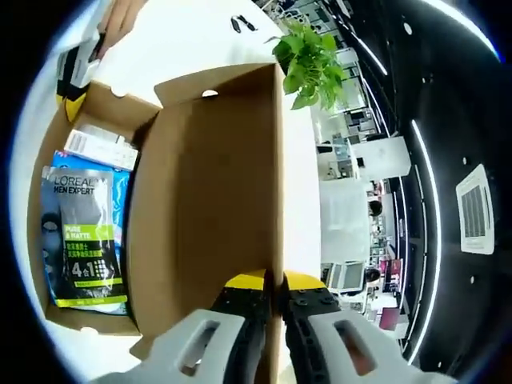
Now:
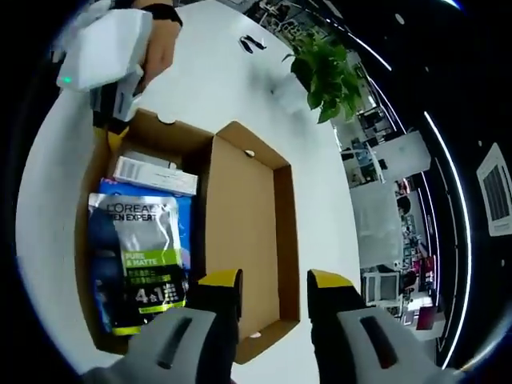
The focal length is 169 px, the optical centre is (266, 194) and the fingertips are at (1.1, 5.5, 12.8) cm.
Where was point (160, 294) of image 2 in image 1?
[91, 269]
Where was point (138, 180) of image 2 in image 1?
[82, 153]
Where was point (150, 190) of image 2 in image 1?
[93, 163]
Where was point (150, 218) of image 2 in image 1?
[88, 191]
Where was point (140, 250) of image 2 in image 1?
[77, 223]
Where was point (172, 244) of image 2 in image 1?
[105, 220]
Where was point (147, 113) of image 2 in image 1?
[101, 85]
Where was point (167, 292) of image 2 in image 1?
[98, 268]
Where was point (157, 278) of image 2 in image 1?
[89, 252]
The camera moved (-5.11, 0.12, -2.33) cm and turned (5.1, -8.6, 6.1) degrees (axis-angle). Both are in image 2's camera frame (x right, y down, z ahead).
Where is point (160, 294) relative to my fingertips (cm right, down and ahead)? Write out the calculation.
Match in image 1: (91, 269)
Lens distortion: too large to triangulate
Depth ~ 14.0 cm
Right of the camera ~ -12.3 cm
Down from the camera ~ 11.4 cm
From the fingertips = (right, down, depth) - fingertips = (-12.3, 11.4, 14.0) - (1.1, 5.5, 12.8) = (-13.4, 5.9, 1.2) cm
Between the fingers? no
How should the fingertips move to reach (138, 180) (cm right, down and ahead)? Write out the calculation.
Match in image 1: (82, 153)
Lens distortion: too large to triangulate
Depth ~ 15.9 cm
Right of the camera ~ -15.5 cm
Down from the camera ~ -1.8 cm
From the fingertips = (right, down, depth) - fingertips = (-15.5, -1.8, 15.9) - (1.1, 5.5, 12.8) = (-16.6, -7.3, 3.1) cm
Between the fingers? no
